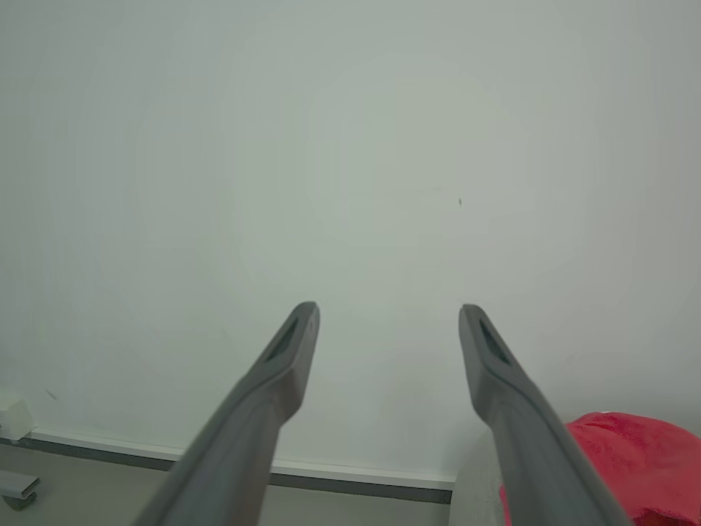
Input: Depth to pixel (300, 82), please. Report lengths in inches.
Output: About 19.6 inches
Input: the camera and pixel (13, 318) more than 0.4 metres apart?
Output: Yes
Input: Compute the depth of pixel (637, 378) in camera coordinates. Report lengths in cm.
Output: About 48.4 centimetres
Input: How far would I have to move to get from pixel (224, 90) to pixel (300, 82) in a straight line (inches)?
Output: About 4.4 inches
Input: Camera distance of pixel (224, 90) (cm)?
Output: About 52.8 centimetres
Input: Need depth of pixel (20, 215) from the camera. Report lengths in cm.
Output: About 69.3 centimetres
